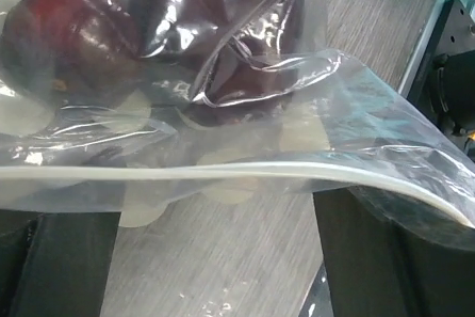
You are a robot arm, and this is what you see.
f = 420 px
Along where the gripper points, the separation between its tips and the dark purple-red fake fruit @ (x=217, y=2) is 5.0 centimeters.
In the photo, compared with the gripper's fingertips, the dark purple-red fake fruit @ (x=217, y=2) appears higher.
